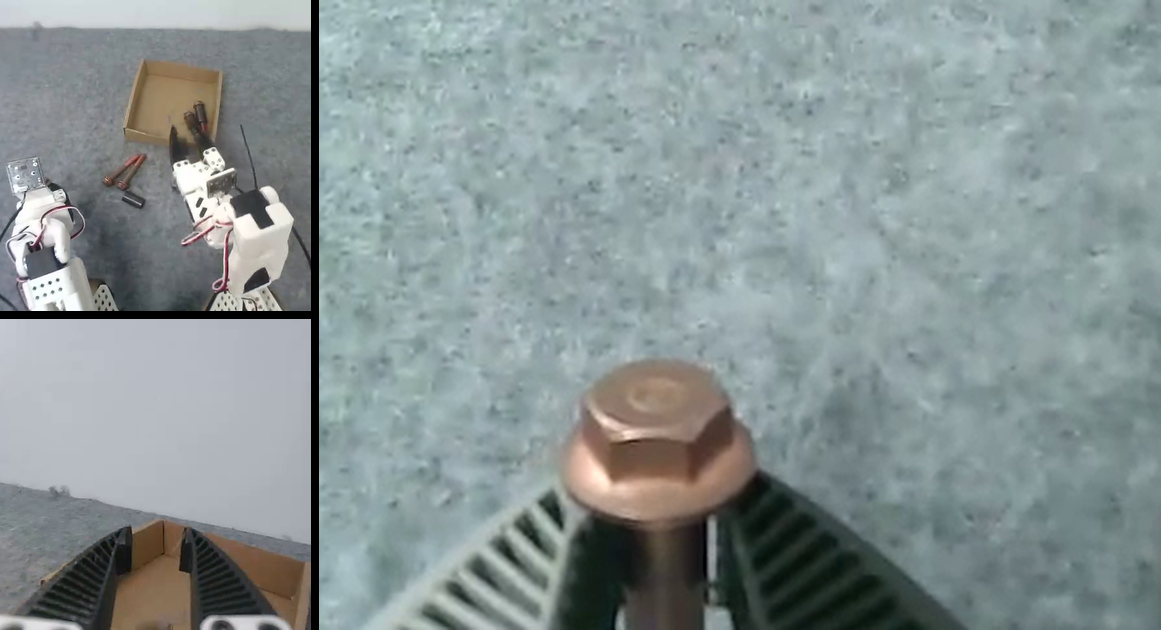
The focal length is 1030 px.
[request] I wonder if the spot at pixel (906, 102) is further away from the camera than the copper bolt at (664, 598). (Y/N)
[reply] Y.
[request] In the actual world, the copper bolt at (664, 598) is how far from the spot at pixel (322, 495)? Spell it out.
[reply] Eight centimetres.
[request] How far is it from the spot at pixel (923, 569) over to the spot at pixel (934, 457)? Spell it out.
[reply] Two centimetres.
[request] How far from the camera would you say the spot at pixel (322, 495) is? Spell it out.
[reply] Seventeen centimetres.
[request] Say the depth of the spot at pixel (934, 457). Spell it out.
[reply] Seventeen centimetres.
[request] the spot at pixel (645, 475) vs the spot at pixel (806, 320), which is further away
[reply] The spot at pixel (806, 320).
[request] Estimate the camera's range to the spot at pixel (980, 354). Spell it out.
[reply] Eighteen centimetres.
